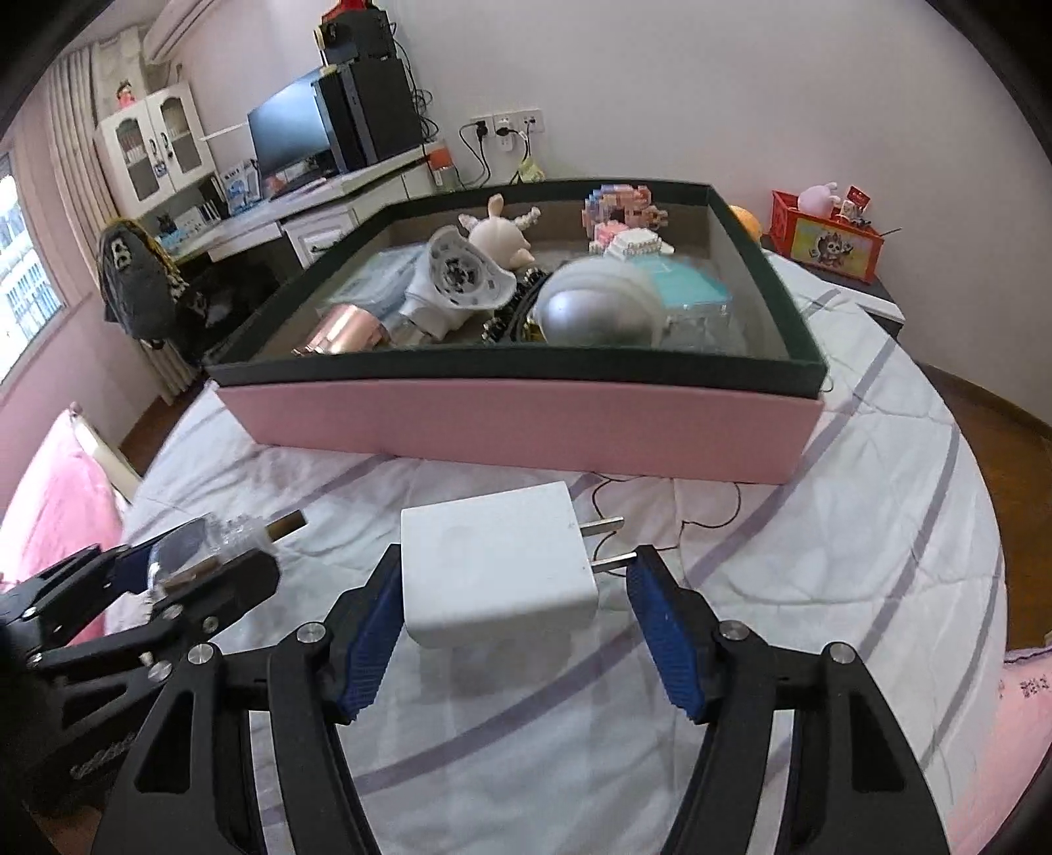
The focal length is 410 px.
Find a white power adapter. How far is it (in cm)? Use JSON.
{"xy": [500, 566], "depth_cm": 10.0}
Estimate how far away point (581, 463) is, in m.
0.157
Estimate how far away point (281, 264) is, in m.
1.771
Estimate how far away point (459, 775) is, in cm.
9.4
